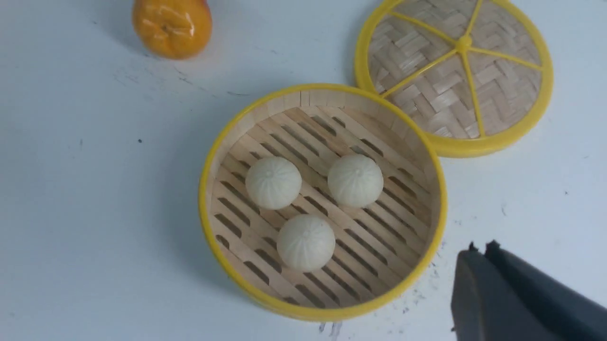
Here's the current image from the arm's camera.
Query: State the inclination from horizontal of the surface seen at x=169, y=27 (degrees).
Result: 53°
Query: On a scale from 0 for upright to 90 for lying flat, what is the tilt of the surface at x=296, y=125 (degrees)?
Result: 87°
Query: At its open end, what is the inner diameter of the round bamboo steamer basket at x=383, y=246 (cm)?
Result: 20.9cm
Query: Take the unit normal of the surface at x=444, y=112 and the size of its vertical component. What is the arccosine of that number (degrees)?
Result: 15°
